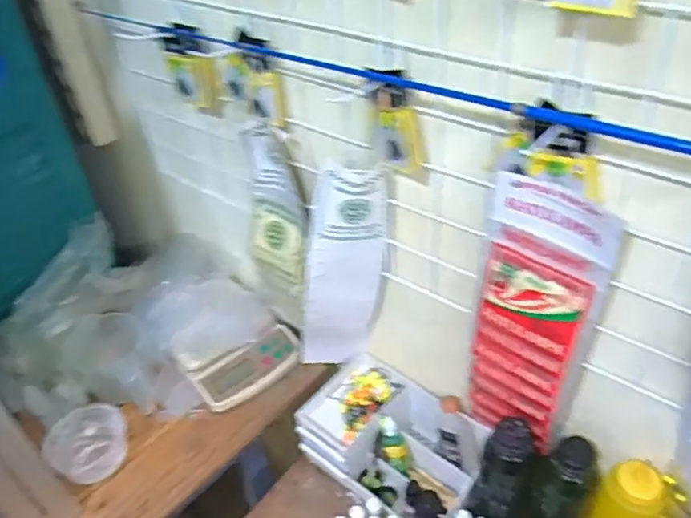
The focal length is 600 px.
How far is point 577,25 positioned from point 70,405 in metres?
0.782

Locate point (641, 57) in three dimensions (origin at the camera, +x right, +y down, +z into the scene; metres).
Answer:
(0.206, -0.140, 0.413)

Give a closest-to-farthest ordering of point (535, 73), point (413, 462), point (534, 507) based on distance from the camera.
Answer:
point (535, 73), point (534, 507), point (413, 462)

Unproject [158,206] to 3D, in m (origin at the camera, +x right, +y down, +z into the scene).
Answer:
(-0.326, -0.091, 1.038)

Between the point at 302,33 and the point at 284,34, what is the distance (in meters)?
0.023

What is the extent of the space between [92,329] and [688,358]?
0.757 m

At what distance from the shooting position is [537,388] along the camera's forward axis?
0.633 meters

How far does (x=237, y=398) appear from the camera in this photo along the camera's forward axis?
2.732 feet

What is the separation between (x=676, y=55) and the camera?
0.406 m

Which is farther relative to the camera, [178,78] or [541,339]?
[178,78]

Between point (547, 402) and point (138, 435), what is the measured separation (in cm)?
52.7

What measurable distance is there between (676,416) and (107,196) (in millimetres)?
870

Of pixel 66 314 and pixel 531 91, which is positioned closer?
pixel 531 91

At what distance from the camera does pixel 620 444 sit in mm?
654

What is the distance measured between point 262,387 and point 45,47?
1.865 ft

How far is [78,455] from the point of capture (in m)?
0.767

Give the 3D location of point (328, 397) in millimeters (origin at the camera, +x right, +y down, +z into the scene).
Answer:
(-24, 192, 828)

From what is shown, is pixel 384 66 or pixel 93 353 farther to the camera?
pixel 93 353

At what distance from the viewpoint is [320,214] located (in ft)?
2.116

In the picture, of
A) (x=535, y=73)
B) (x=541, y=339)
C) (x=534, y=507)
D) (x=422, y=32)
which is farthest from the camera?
(x=534, y=507)

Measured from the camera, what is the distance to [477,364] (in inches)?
26.53

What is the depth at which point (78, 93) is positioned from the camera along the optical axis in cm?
87.9

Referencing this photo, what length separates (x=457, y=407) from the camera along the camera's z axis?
0.790m
